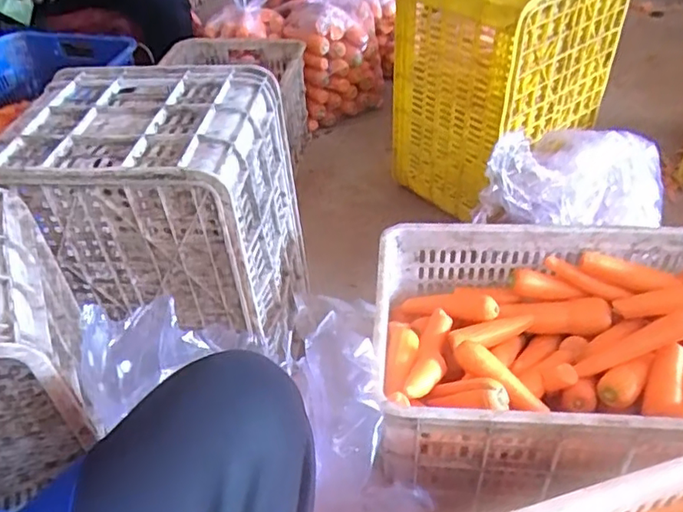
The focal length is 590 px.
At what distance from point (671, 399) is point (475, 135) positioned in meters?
0.656

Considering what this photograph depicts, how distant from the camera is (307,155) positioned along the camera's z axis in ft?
5.193

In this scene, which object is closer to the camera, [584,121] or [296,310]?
[296,310]

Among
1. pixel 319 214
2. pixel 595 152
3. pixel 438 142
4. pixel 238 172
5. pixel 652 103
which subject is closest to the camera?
pixel 238 172

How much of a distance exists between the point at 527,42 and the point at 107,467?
3.083 feet

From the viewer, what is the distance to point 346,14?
1.566 meters

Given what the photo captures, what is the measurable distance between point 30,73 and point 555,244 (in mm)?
1464

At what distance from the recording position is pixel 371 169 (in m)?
1.511

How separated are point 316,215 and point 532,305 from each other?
0.687 metres

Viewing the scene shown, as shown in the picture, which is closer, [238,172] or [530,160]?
[238,172]

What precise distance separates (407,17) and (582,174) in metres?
0.465

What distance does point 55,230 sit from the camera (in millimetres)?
734

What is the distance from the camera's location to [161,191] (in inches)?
26.35

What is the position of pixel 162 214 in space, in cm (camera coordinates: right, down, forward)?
(-21.2, -4.9, 69.2)

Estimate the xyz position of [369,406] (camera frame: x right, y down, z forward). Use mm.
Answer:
(32, 172, 670)

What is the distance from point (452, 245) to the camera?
0.940 m

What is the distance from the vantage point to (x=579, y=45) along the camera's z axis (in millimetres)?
1154

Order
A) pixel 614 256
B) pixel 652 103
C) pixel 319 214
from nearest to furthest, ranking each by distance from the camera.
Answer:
pixel 614 256, pixel 319 214, pixel 652 103

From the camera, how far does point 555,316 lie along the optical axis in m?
0.931

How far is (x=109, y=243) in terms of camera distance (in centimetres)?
73.7

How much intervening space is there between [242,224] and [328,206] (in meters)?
0.777

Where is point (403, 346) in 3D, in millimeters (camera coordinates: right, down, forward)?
(90, 132, 857)

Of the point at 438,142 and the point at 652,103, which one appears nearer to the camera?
the point at 438,142
